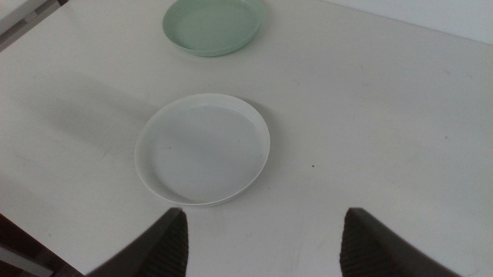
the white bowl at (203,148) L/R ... left
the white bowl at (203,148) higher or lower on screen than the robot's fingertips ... higher
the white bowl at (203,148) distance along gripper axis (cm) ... 35.6
